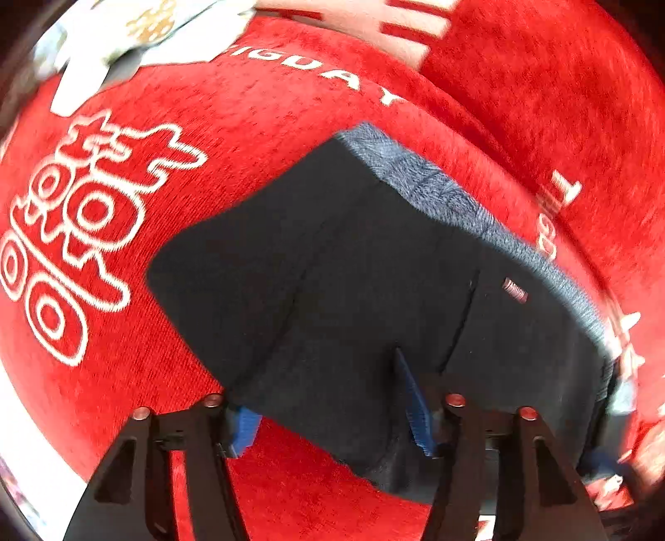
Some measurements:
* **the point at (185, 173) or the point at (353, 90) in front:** The point at (185, 173).
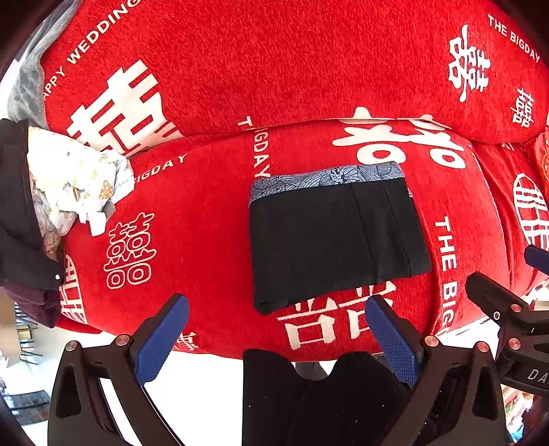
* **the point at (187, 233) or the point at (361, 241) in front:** The point at (361, 241).
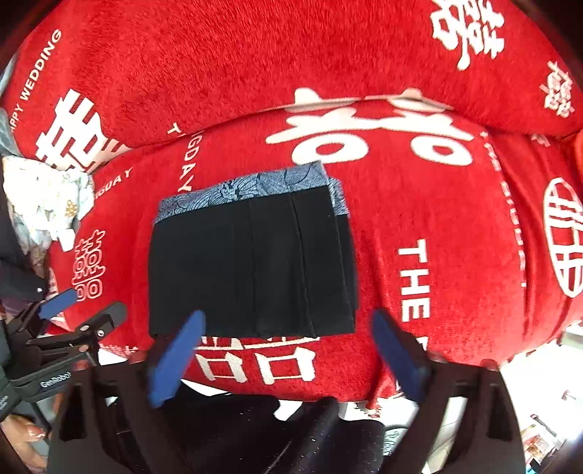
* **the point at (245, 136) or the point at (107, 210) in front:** The point at (245, 136).
